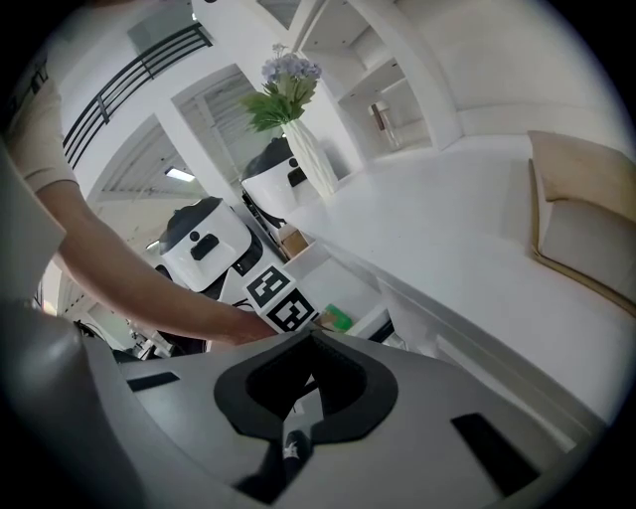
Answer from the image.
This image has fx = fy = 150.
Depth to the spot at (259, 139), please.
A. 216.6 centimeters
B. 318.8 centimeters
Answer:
B. 318.8 centimeters
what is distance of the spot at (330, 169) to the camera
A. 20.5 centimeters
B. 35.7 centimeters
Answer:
B. 35.7 centimeters
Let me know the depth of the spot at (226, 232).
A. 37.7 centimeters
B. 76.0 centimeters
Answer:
B. 76.0 centimeters
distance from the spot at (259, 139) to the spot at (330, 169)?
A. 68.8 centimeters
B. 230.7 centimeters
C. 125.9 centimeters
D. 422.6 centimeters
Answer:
D. 422.6 centimeters
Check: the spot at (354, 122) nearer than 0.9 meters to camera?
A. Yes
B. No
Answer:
A. Yes
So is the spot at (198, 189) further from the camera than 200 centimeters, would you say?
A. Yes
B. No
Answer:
A. Yes
